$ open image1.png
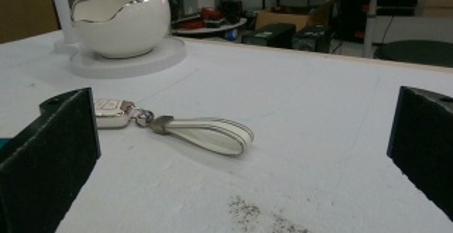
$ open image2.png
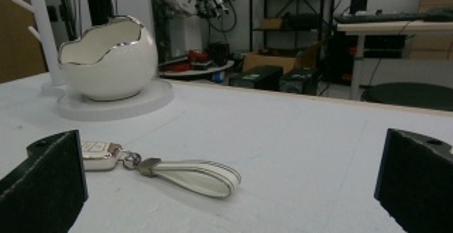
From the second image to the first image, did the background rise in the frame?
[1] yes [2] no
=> 1
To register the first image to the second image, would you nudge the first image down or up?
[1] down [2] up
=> 1
